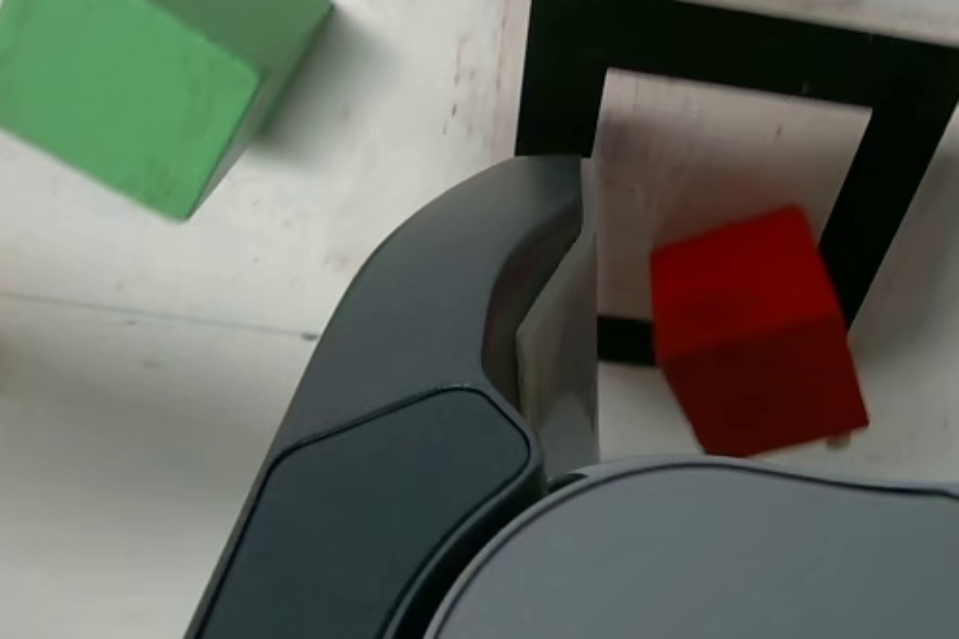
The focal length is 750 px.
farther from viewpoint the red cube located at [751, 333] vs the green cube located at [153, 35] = The red cube.
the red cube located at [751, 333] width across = 3.9 centimetres.
